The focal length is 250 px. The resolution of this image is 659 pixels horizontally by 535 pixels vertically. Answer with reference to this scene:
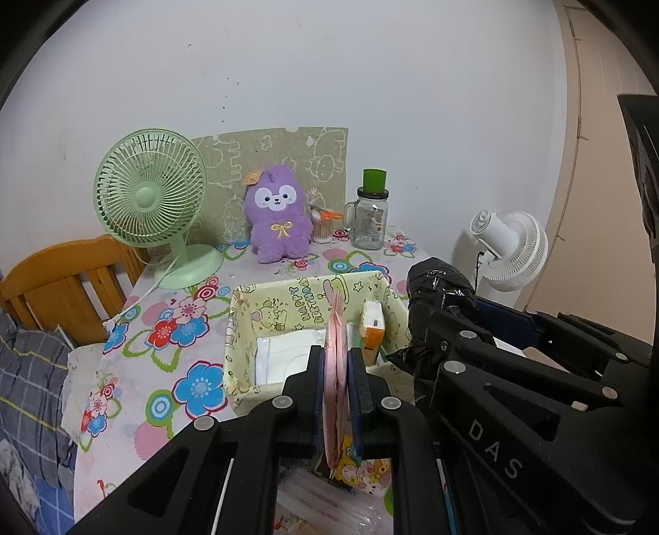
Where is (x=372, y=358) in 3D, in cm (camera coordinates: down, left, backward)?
(8.6, -4.9, -29.9)

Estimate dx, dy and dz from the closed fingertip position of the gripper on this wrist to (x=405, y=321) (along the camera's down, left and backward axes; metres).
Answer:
(0.001, -0.080, -0.135)

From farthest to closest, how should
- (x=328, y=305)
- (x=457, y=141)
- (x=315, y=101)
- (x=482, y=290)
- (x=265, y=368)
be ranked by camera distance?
1. (x=482, y=290)
2. (x=457, y=141)
3. (x=315, y=101)
4. (x=328, y=305)
5. (x=265, y=368)

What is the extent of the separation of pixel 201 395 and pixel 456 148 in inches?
34.43

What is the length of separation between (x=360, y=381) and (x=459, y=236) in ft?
2.970

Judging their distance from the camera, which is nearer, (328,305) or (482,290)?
(328,305)

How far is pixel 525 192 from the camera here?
2.633 feet

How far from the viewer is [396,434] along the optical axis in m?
0.063

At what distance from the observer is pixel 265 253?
20.58 inches

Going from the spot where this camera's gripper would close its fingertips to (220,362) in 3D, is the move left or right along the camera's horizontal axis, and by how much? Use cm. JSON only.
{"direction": "left", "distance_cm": 15.6}

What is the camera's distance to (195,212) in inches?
15.49

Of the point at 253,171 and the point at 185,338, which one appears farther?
the point at 253,171

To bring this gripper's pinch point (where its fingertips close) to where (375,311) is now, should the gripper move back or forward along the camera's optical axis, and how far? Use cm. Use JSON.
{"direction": "forward", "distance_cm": 16.7}

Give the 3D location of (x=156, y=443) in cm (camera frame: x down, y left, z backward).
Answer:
(18.8, 21.3, -20.7)

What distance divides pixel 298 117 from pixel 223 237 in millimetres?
358

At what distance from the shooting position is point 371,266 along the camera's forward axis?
0.537 meters

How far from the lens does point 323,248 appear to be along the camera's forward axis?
0.594 m

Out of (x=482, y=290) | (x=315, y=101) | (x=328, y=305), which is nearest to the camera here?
(x=328, y=305)

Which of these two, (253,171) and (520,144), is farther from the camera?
(520,144)

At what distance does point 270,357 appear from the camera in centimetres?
30.5

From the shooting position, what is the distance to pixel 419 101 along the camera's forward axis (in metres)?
0.526

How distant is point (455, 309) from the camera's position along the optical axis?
0.419 feet

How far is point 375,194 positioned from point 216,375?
460 millimetres

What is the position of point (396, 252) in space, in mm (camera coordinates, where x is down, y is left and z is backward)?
(-84, -154, -590)

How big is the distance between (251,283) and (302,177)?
29.9cm

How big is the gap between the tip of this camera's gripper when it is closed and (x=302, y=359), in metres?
0.169

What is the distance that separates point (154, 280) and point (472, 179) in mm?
975
